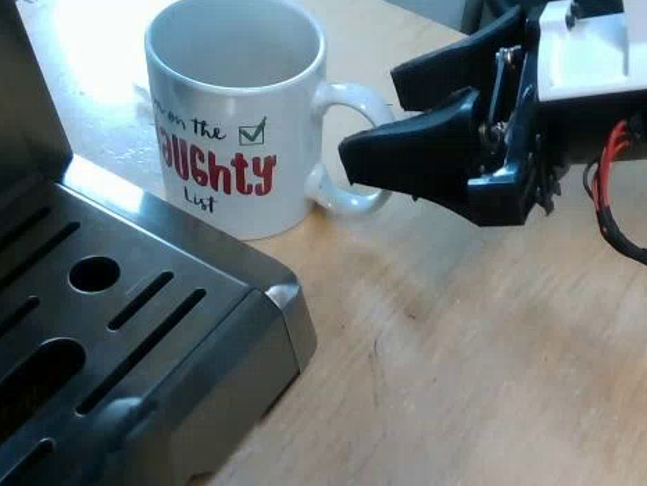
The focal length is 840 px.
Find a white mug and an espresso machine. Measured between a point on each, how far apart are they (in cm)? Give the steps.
White mug: pixel (233, 117), depth ≈ 36.4 cm
Espresso machine: pixel (89, 325), depth ≈ 31.1 cm
Gap across the image ≈ 9.6 cm
Depth gap = 36.4 - 31.1 = 5.3 cm
Total distance = √(gap across the image² + depth gap²) = √(9.6² + 5.3²) = 11.0 cm
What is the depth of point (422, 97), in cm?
39.8
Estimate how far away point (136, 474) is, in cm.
10.3
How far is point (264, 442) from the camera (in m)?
0.351
